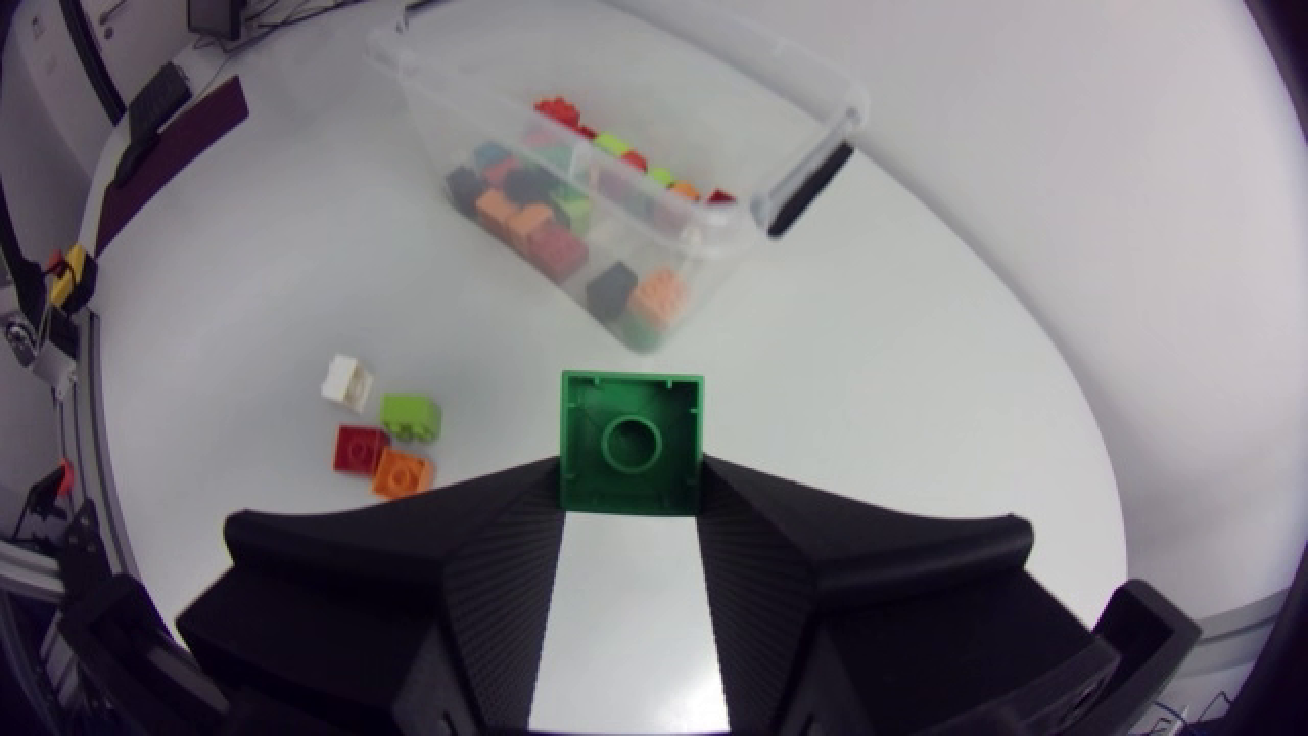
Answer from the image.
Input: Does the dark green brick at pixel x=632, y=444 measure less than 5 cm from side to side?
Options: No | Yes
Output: Yes
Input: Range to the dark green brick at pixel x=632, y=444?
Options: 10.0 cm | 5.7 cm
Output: 10.0 cm
